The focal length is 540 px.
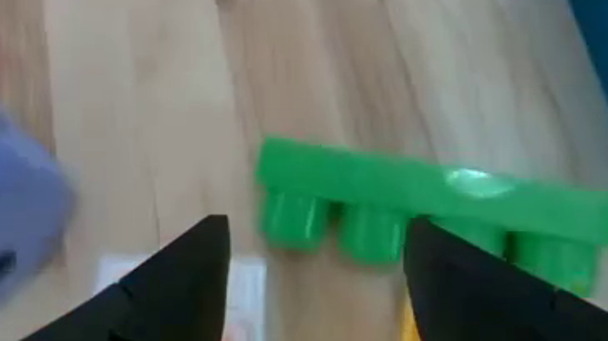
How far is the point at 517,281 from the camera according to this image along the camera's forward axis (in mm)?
79

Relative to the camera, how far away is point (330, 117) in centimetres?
23.6

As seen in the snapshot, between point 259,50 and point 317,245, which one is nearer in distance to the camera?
point 317,245

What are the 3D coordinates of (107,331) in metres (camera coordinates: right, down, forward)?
(-0.022, 0.018, 0.061)

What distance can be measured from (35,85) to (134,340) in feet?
0.757

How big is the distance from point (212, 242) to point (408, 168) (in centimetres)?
11.8

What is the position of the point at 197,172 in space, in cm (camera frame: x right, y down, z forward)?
(-4.7, 0.1, 23.5)

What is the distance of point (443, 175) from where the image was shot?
0.195 metres

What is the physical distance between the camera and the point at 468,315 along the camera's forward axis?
8.1 cm

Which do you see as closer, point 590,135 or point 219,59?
point 590,135

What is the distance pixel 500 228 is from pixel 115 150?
0.163 m

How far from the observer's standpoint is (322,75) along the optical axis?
24.1 centimetres

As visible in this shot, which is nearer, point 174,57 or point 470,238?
point 470,238

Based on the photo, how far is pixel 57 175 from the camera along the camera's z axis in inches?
8.46

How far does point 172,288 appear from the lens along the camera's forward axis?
7.3 centimetres

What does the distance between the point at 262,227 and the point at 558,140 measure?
125 millimetres

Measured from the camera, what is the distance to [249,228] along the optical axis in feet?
0.745
